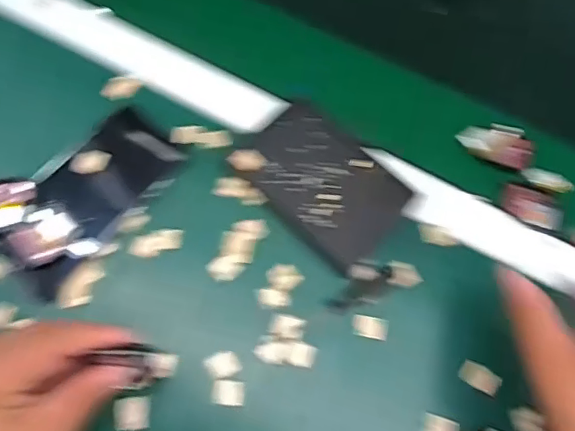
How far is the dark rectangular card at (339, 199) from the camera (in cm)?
44.1
